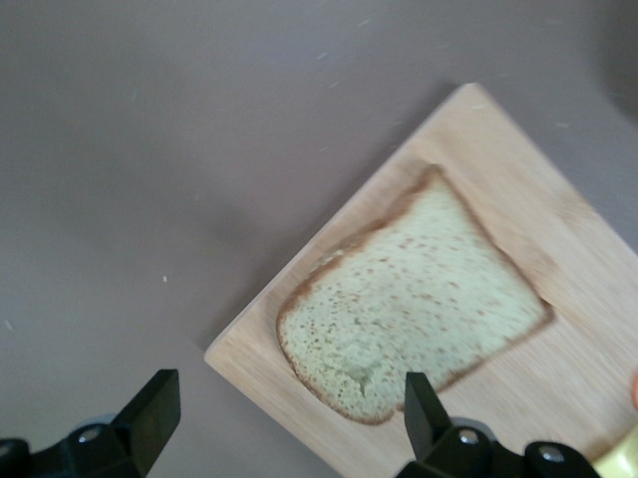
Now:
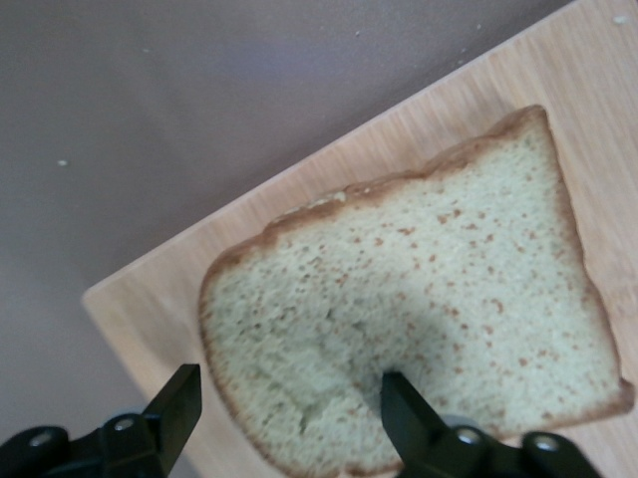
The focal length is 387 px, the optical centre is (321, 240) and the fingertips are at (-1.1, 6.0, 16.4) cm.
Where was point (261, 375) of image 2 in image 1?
[327, 368]
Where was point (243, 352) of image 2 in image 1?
[313, 358]
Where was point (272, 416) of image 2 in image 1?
[342, 390]
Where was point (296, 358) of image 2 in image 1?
[345, 352]
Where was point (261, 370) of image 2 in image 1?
[327, 365]
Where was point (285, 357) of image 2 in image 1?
[338, 353]
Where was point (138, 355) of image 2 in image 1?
[248, 384]
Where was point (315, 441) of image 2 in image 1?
[373, 397]
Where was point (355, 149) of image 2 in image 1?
[340, 220]
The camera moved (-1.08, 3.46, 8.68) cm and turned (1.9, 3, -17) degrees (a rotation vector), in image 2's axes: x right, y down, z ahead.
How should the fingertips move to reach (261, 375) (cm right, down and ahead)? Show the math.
Same point in image 1: (327, 368)
Lens distortion: small
Corrected for the turn = (327, 368) rotated by (-1.9, -3, 17) degrees = (267, 376)
Parallax in x = 267 - 261 = 6 px, too small to triangulate
Depth ~ 14.7 cm
Right of the camera = (x - centre x) * depth / focal length = (261 - 321) * 14.7 / 387 = -2.3 cm
Down from the camera = (y - centre y) * depth / focal length = (375 - 240) * 14.7 / 387 = 5.1 cm
From the fingertips = (right, down, depth) - fingertips = (-2.3, 5.1, 14.7) - (-1.1, 6.0, 16.4) = (-1.2, -0.9, -1.7) cm
Is that point where the fingertips would close? maybe
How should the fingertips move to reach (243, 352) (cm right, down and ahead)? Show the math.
Same point in image 1: (313, 358)
Lens distortion: small, but the shift is too small to rely on once the turn is undone
Depth ~ 14.6 cm
Right of the camera = (x - centre x) * depth / focal length = (243 - 321) * 14.6 / 387 = -2.9 cm
Down from the camera = (y - centre y) * depth / focal length = (352 - 240) * 14.6 / 387 = 4.2 cm
From the fingertips = (right, down, depth) - fingertips = (-2.9, 4.2, 14.6) - (-1.1, 6.0, 16.4) = (-1.8, -1.8, -1.8) cm
Is that point where the fingertips would close? no
